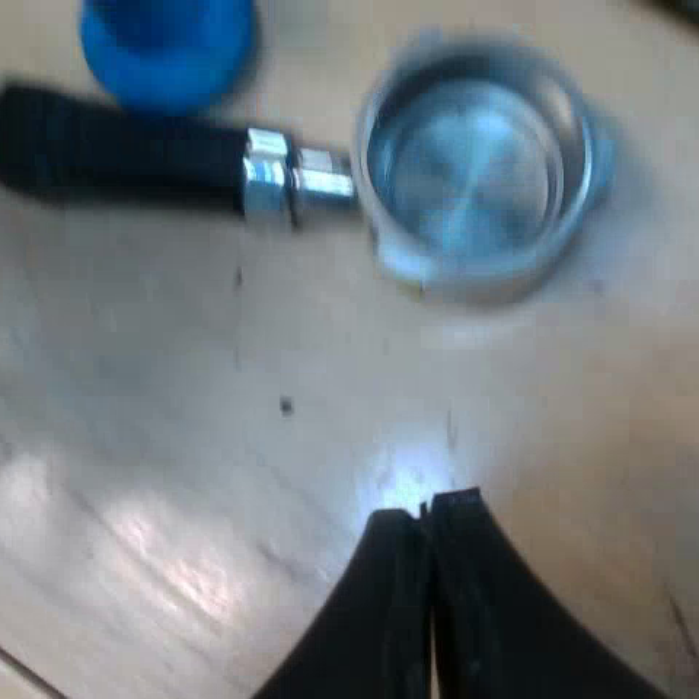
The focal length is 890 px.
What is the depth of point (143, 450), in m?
0.252
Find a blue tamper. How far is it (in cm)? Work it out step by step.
Position in the image: (163, 45)
Edges: (85, 57), (254, 57)
Size in pixels = 254 - 85 = 169 px
Actual size ≈ 4.6 cm
Distance from the camera = focal length · actual size / size in pixels = 890 · 4.6 / 169 = 24.2 cm
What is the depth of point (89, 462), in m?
0.253
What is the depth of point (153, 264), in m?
0.257
